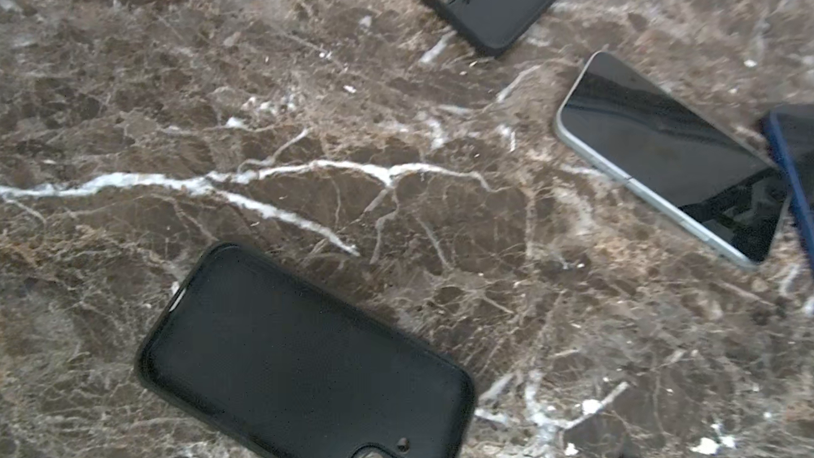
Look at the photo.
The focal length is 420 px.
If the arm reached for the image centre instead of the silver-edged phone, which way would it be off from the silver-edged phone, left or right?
left

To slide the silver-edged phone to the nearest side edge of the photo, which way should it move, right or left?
right

